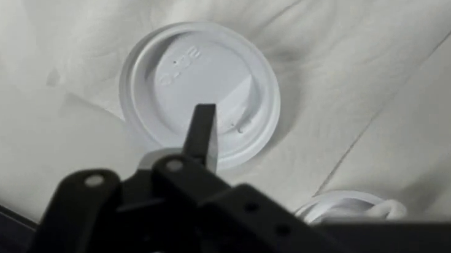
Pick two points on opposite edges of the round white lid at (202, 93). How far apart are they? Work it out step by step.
Physical size: about 10.0 cm
Edges: (122, 71), (279, 114)
Size in pixels = sqrt((279 - 122)^2 + (114 - 71)^2) = 163 px
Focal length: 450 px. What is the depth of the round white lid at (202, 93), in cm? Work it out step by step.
Depth = focal length * physical size / size in pixels = 450 * 10.0 / 163 = 27.6 cm
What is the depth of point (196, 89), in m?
0.275
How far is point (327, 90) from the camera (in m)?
0.265
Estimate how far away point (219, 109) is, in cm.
27.8
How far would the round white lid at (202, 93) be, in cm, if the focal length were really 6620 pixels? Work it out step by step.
Depth = focal length * physical size / size in pixels = 6620 * 10.0 / 163 = 406.1 cm
